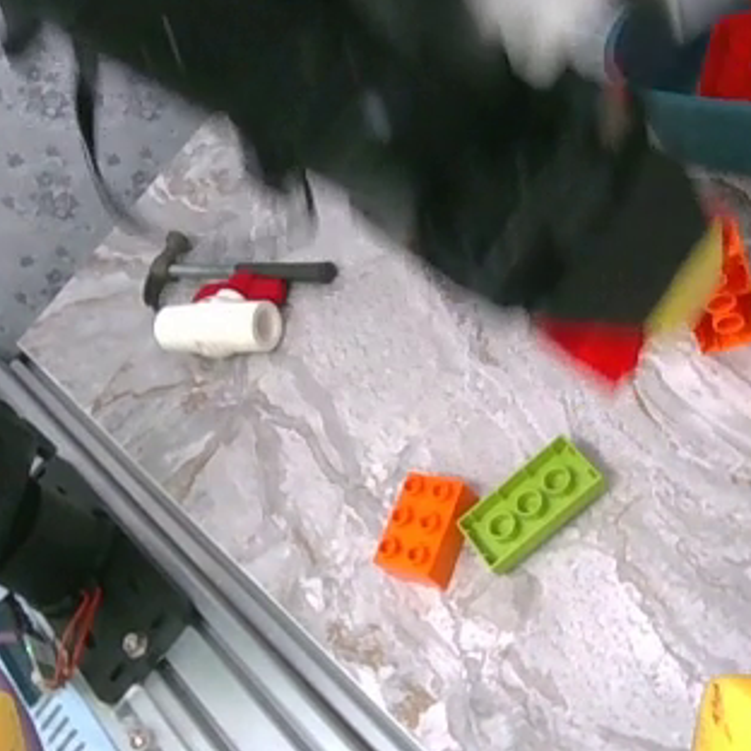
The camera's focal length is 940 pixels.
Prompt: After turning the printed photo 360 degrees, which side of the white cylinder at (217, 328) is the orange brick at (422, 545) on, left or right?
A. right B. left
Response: A

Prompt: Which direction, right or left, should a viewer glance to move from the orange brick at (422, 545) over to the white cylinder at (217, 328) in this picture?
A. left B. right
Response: A

